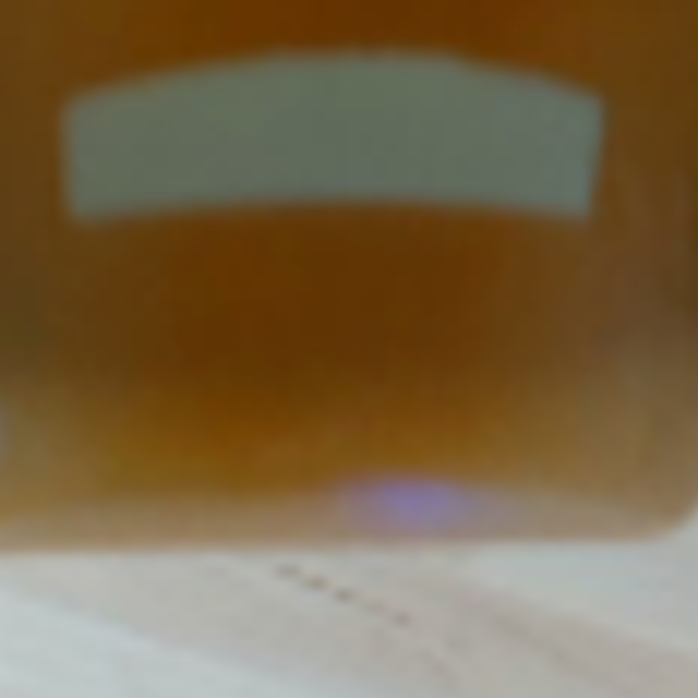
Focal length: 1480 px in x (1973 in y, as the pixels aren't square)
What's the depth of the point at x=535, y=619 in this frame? 369 millimetres
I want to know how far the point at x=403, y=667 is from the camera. 371 millimetres
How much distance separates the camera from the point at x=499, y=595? 365 millimetres
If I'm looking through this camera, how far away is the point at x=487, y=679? 374 millimetres
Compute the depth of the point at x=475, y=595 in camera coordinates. 365 millimetres
